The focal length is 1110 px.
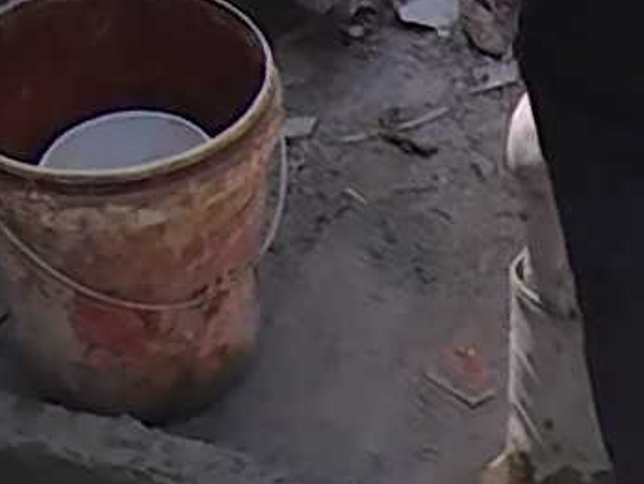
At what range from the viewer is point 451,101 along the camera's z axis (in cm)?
156.3

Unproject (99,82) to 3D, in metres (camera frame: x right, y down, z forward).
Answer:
(-0.230, -0.165, 1.138)

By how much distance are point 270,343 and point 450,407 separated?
0.683 feet

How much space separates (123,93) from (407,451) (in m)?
0.47

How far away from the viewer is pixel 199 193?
3.100 feet

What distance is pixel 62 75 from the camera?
1.10 meters

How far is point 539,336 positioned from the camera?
2.802ft

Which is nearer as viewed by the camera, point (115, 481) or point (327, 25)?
point (115, 481)

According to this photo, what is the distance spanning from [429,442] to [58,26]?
55.9cm

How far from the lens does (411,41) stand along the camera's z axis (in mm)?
1666

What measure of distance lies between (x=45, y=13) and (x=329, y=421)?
1.652 feet

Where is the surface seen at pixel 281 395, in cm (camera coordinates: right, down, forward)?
(-4.4, 16.4, 118.9)

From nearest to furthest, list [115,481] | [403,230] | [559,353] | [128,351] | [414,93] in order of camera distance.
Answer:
[559,353] < [115,481] < [128,351] < [403,230] < [414,93]

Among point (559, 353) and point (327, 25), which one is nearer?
point (559, 353)

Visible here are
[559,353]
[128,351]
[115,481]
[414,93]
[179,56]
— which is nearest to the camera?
[559,353]

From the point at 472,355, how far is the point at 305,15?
2.349 ft

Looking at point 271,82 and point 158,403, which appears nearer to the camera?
point 271,82

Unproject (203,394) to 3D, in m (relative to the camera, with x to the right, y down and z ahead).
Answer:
(-0.124, 0.159, 1.160)

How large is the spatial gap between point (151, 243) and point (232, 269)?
128 mm

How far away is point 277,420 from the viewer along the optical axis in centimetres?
116.0

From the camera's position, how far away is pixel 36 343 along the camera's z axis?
1111mm

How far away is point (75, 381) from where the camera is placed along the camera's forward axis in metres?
1.10

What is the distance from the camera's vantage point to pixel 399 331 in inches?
49.52
